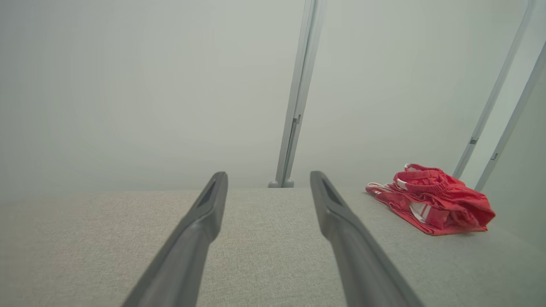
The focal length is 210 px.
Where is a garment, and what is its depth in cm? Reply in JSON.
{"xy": [430, 201], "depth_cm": 40.6}
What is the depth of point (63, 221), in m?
0.302
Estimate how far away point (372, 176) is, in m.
0.985
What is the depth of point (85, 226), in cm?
29.8
